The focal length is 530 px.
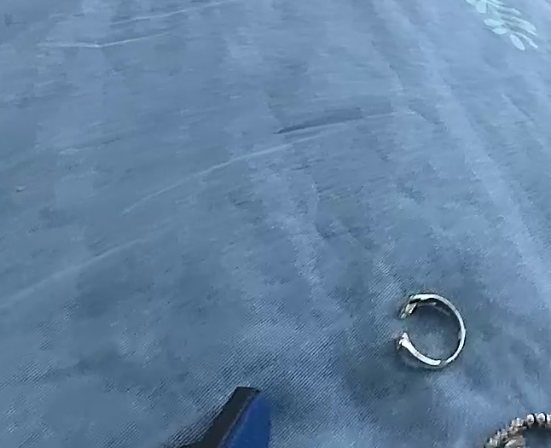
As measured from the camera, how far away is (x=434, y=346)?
13.8 cm

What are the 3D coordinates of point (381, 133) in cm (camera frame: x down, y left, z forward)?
(-3.4, -3.9, 19.2)

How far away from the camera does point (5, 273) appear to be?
13.9cm

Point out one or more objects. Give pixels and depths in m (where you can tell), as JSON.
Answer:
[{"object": "small open silver ring", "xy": [432, 329]}, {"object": "blue bedspread", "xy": [242, 61], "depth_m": 0.212}]

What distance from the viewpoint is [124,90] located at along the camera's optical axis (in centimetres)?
19.3

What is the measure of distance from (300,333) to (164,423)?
4.3 centimetres

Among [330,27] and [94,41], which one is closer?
[94,41]

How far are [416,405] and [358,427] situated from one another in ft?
0.056

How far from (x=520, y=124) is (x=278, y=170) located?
117mm

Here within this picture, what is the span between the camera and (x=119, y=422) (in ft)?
0.387

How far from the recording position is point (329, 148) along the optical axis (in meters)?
0.183

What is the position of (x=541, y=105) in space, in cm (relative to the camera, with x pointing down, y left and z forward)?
(-6.0, -12.5, 22.6)

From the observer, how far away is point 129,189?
16.3 cm

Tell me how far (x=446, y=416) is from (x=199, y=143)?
0.383 ft

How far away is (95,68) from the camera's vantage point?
0.199 metres

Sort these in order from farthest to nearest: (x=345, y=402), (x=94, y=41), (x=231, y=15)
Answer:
(x=231, y=15), (x=94, y=41), (x=345, y=402)

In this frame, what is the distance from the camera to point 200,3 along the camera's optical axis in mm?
239

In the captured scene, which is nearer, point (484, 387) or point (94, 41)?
point (484, 387)
